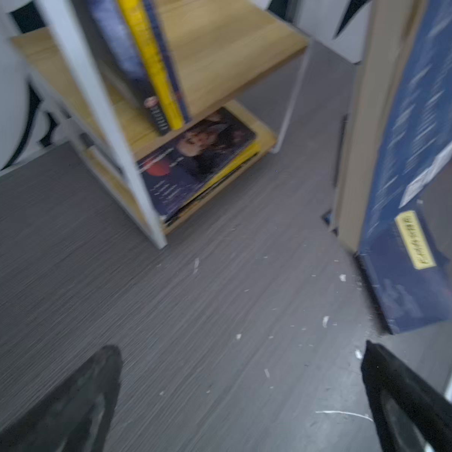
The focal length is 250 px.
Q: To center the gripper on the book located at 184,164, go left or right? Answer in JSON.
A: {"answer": "left"}
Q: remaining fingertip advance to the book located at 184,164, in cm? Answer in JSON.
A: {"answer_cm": 30.7}
